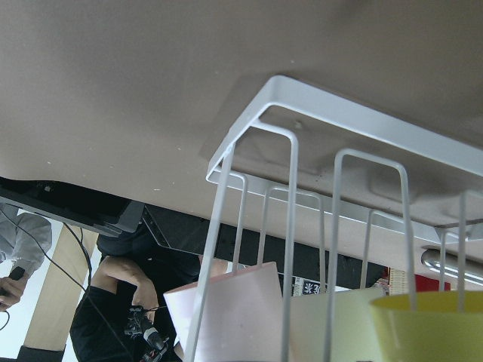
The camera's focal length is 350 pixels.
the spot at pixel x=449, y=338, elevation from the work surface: 9.4 cm
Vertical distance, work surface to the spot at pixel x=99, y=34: 0.0 cm
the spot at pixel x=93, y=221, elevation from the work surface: 2.7 cm
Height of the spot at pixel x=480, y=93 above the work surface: 0.0 cm
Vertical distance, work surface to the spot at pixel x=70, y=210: 2.0 cm
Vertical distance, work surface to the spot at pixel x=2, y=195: 2.5 cm
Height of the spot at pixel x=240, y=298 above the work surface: 9.2 cm
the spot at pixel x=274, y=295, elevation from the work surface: 8.7 cm
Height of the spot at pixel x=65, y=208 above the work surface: 2.0 cm
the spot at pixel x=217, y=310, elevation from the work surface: 10.0 cm
